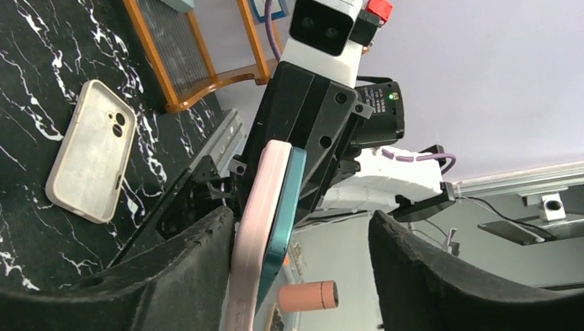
[request] Is the point at (152,47) nearer to the point the photo was taken from than the pink case at pixel (250,249)?
[reply] no
[request] The point at (372,34) is how far from the camera? (in mm)
[reply] around 255 mm
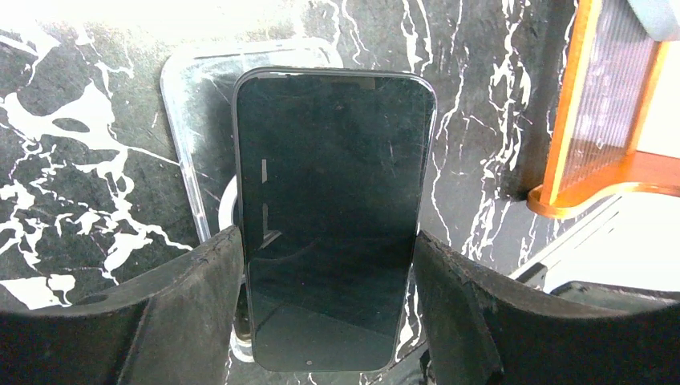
[request] Is the point at (32,31) nearer to the point the photo was taken from than the point at (416,277)?
[reply] yes
[request] The marbled table at pixel (72,160) is how far from the camera? (in mm)
[reply] around 118 mm
